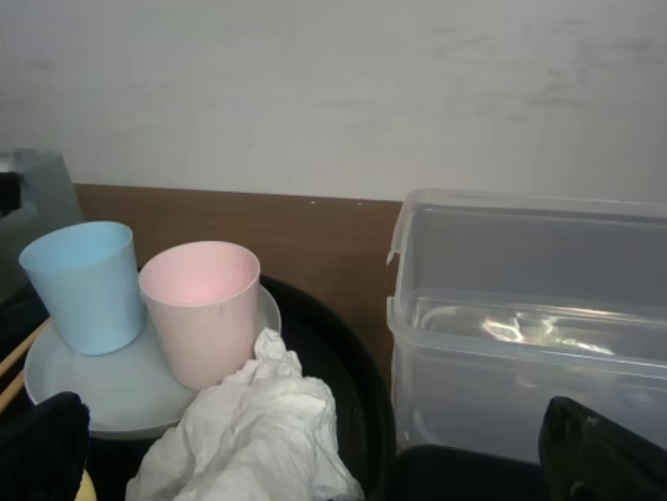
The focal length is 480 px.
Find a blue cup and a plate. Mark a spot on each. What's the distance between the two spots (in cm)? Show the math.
Blue cup: pixel (79, 247), depth: about 36.3 cm
Plate: pixel (121, 380), depth: about 34.4 cm
Difference across the image: about 10.5 cm
Depth difference = 36.3 - 34.4 = 1.9 cm
Distance = sqrt(difference across the image^2 + depth difference^2) = sqrt(10.5^2 + 1.9^2) = 10.7 cm
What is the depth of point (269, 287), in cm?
41.6
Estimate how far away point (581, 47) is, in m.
0.497
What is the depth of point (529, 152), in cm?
55.9
